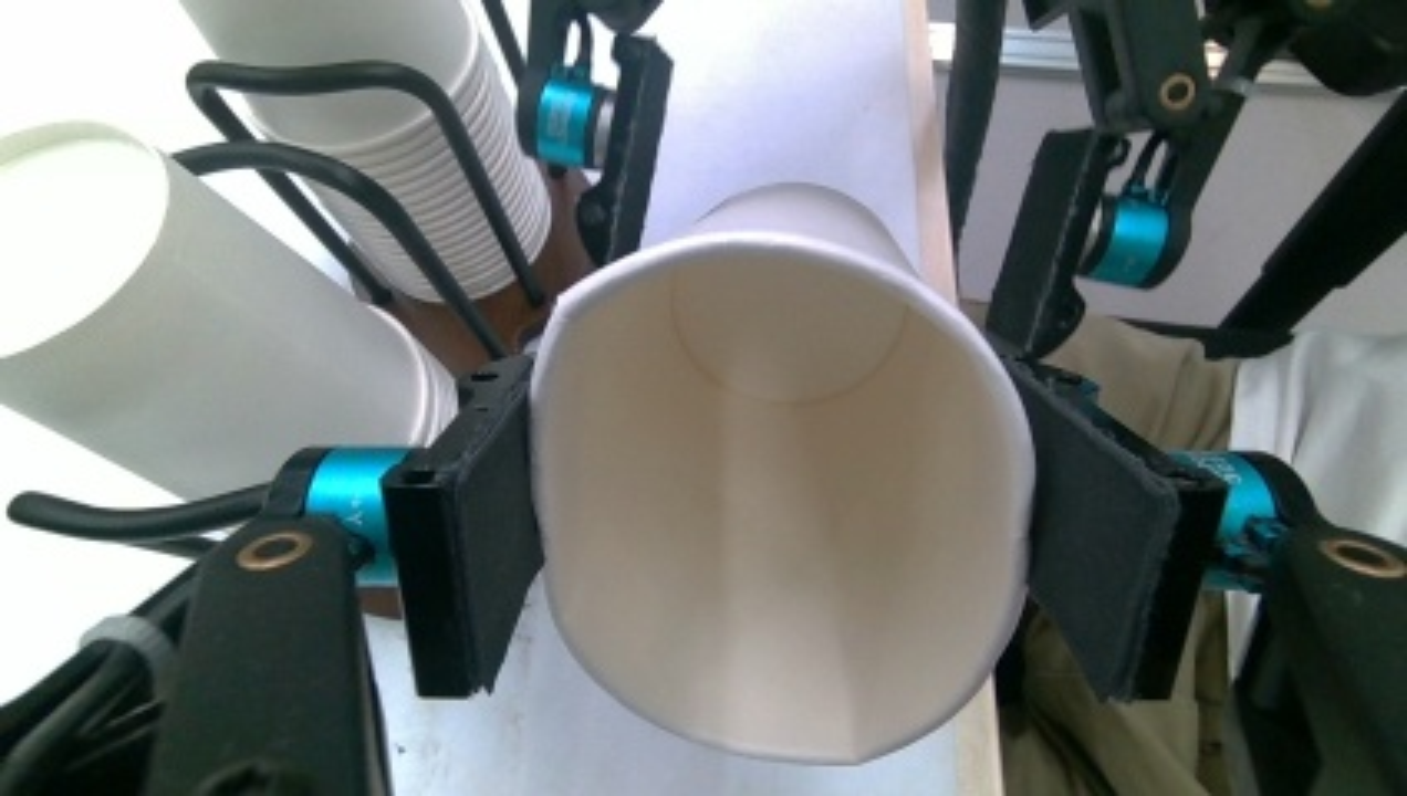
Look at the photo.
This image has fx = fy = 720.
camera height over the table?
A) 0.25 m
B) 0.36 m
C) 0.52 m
A) 0.25 m

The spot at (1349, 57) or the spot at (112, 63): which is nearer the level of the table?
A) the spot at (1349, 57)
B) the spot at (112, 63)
B) the spot at (112, 63)

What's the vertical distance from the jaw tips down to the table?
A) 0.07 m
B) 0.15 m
B) 0.15 m

